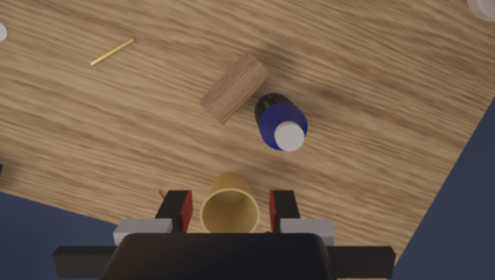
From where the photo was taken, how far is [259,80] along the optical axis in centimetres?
38.9

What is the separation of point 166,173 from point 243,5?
0.267 m

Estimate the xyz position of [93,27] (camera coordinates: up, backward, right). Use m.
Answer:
(0.150, -0.412, -0.204)

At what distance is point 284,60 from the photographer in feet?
1.433

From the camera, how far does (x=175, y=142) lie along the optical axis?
464 mm

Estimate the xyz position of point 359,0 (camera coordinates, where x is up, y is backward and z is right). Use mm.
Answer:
(189, -419, 152)

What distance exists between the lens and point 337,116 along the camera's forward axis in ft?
1.524

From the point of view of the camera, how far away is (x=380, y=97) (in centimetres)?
46.0

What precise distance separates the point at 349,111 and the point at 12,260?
4.574 ft

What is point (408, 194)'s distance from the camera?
1.672 feet

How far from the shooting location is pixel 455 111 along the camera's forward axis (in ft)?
1.548

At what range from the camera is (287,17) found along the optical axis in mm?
421

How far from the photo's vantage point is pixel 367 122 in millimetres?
470

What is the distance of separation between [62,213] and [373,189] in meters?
1.130

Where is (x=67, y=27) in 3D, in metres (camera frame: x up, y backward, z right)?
(0.149, -0.410, -0.238)
